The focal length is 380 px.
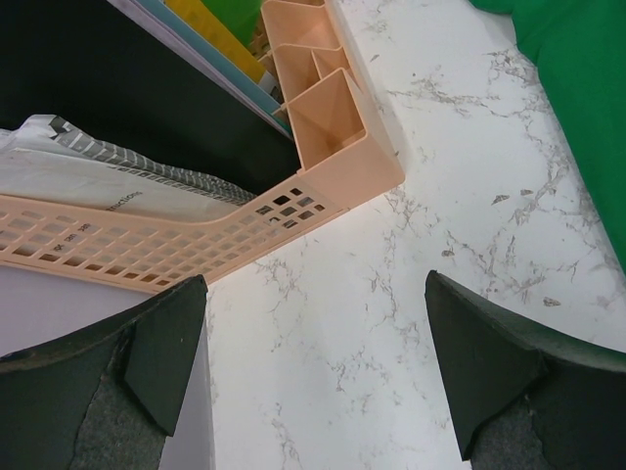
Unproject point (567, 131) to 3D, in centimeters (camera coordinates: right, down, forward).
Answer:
(19.7, -8.3, 30.0)

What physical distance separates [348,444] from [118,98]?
1.053 ft

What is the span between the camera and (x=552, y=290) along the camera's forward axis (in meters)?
0.282

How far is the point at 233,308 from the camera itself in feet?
1.448

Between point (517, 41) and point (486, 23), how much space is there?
0.050m

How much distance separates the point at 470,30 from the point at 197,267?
1.257 feet

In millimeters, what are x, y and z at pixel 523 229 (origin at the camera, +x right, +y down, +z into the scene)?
(164, -6, 304)

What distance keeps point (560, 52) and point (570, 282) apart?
191 millimetres

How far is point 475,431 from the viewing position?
0.337 ft

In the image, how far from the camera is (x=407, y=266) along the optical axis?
346 millimetres

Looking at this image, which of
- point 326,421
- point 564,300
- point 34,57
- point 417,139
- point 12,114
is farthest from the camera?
point 417,139

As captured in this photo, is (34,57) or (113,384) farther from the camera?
(34,57)

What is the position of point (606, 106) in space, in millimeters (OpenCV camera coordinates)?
(219, -99, 288)

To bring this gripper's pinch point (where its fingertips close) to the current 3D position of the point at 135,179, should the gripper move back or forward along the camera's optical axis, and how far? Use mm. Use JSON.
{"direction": "forward", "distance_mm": 135}

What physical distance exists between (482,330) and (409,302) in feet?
0.799

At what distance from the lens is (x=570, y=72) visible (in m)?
0.307

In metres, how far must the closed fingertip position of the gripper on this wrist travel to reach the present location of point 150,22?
0.188

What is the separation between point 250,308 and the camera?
427mm

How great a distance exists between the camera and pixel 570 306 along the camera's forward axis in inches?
10.75

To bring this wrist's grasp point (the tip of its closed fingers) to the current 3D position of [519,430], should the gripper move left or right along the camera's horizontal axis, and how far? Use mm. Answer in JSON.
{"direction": "right", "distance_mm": 44}

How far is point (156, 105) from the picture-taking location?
26.5cm

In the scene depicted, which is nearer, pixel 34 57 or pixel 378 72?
pixel 34 57

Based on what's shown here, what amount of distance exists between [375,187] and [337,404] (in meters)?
0.203

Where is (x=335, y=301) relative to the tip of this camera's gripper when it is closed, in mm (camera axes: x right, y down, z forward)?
(18, 44, 225)

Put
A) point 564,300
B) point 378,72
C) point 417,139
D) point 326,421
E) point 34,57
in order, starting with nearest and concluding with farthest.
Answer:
point 34,57 < point 564,300 < point 326,421 < point 417,139 < point 378,72

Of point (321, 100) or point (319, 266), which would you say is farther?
point (319, 266)

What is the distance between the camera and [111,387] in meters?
0.082
